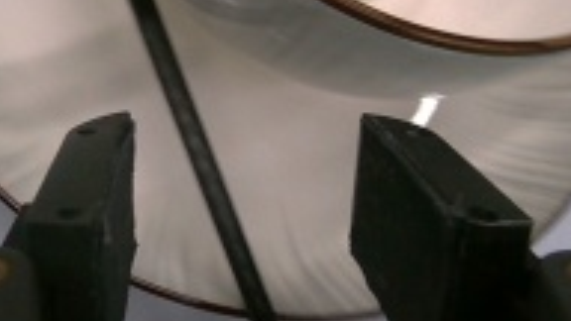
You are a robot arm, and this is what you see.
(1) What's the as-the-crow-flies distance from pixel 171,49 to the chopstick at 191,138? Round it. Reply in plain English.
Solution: The straight-line distance between pixel 171,49 and the chopstick at 191,138 is 2 centimeters.
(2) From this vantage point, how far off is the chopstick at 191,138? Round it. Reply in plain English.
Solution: The estimated depth of the chopstick at 191,138 from the camera is 15 centimeters.
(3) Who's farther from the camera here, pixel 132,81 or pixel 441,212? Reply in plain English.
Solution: Of pixel 132,81 and pixel 441,212, the more remote from the camera is pixel 132,81.
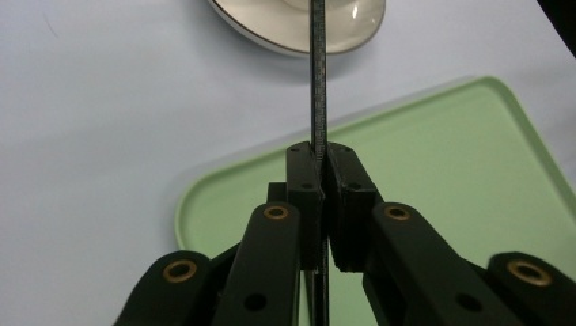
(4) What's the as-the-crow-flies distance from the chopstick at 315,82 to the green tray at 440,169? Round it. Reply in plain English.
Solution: The straight-line distance between the chopstick at 315,82 and the green tray at 440,169 is 22 centimeters.
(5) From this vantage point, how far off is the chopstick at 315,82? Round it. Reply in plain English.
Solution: The estimated depth of the chopstick at 315,82 from the camera is 10 centimeters.
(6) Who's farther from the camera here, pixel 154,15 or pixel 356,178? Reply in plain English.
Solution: Of pixel 154,15 and pixel 356,178, the more remote from the camera is pixel 154,15.
